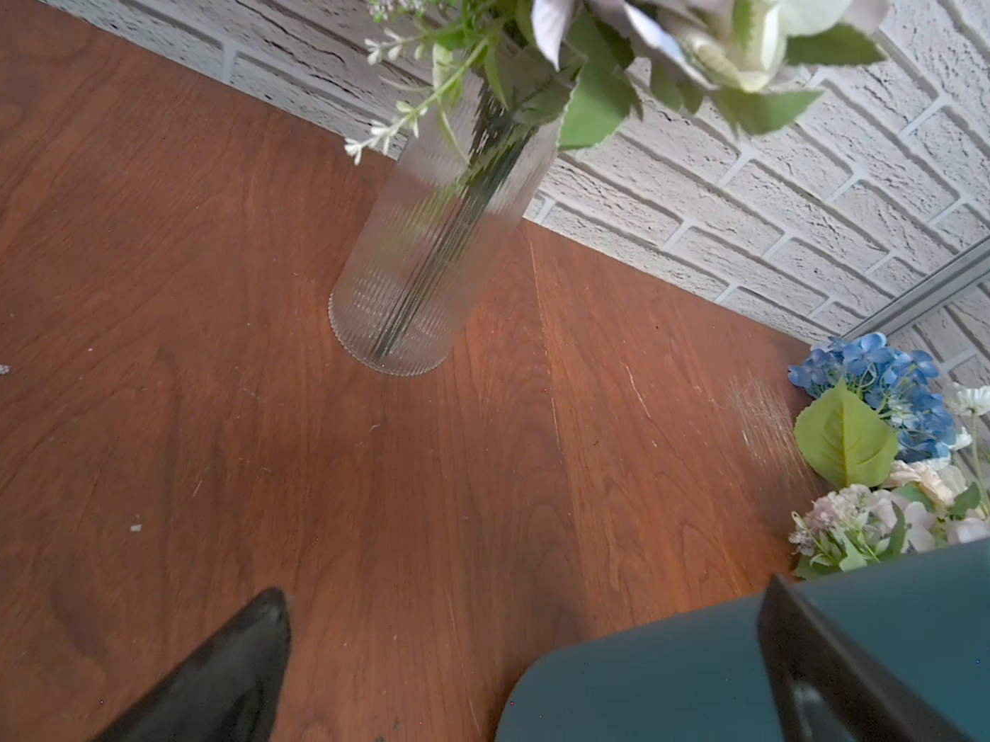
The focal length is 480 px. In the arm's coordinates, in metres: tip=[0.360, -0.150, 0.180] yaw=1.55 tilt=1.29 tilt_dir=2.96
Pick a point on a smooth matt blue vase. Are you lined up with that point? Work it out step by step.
Smooth matt blue vase: pixel (937, 610)
Going straight down, the gripper lands at: (325, 723)
Offset right in the image: about 0.092 m
Offset up in the image: about 0.004 m
Image right, in the arm's axes = (cos(yaw), sin(yaw)) = (cos(1.55), sin(1.55)) = (0.021, 1.000)
Image up, in the arm's axes = (-sin(yaw), cos(yaw)) = (-1.000, 0.021)
Move = offset right * image right + offset up * image up = 0.092 * (0.021, 1.000) + 0.004 * (-1.000, 0.021) = (-0.002, 0.092) m
Target = tip + move = (0.360, -0.150) + (-0.002, 0.092) = (0.358, -0.058) m
Distance to move = sqrt((-0.002)^2 + 0.092^2) = 0.092 m
Lined up (within 0.02 m)? 0.092 >= 0.02, so no
